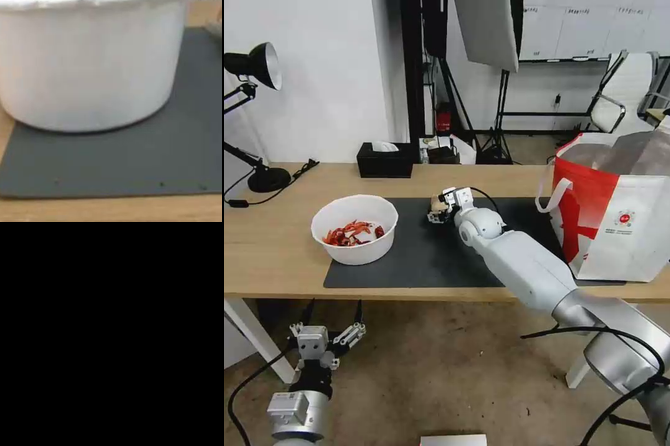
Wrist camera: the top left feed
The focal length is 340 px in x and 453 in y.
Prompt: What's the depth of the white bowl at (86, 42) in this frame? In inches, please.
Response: It's about 10.3 inches away.

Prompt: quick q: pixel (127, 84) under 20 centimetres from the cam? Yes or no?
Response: No.

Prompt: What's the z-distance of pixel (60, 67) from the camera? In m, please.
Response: Depth: 0.269 metres.

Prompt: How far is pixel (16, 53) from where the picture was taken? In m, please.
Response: 0.275 metres from the camera.

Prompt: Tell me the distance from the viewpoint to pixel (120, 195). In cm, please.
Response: The camera is 23.6 centimetres from pixel (120, 195).

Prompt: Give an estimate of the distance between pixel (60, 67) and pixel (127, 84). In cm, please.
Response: Close to 5.8 centimetres.

